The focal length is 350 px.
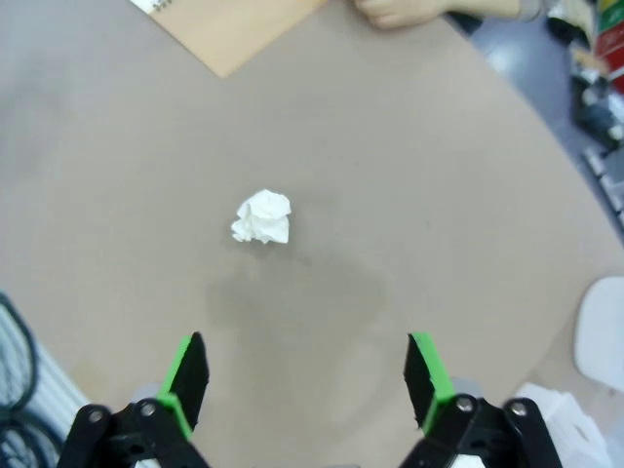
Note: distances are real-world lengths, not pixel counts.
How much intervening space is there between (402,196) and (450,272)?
0.090m

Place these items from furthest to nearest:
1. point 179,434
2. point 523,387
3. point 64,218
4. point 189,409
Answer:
1. point 523,387
2. point 64,218
3. point 189,409
4. point 179,434

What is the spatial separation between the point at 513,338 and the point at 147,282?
1.267 feet

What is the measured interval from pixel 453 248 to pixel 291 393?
0.702 feet

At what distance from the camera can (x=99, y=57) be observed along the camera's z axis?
316 mm

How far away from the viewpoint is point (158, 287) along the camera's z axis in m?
0.316

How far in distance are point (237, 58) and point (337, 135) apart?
0.133m

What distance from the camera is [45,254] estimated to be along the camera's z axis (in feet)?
1.010

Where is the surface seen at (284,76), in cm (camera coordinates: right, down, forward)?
(-2.9, -16.6, 32.9)

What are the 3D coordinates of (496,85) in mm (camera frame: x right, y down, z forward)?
(213, -182, 345)

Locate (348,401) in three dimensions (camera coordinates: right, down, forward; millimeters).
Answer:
(35, 156, 325)

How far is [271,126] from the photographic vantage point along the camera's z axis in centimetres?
32.7

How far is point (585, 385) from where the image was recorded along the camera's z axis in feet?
1.138

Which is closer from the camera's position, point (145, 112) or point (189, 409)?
point (189, 409)

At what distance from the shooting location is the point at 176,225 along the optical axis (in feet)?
1.046

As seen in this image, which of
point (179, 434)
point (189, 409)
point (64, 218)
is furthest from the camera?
point (64, 218)

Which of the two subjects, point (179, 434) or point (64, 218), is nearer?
point (179, 434)

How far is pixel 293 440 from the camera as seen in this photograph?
1.054 ft

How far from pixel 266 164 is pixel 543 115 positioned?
1.575 meters

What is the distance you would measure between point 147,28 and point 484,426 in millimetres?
446

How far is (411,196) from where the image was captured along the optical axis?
334 mm

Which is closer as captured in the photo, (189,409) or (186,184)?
(189,409)

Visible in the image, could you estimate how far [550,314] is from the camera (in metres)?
0.343
